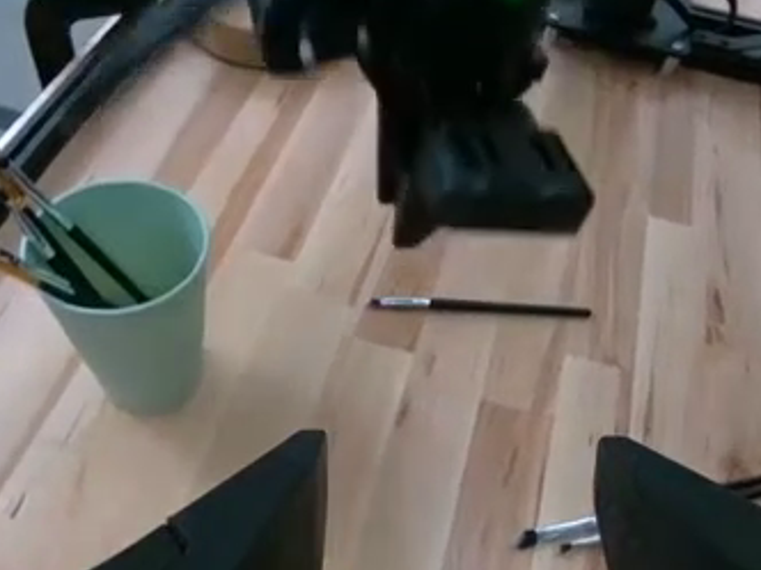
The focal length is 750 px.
Is the green cup located on the left relative to the gripper in this image? Answer in JSON.
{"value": true}

How far to go forward till I'm level with the green cup, in cm? Answer in JSON.
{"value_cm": 22.6}

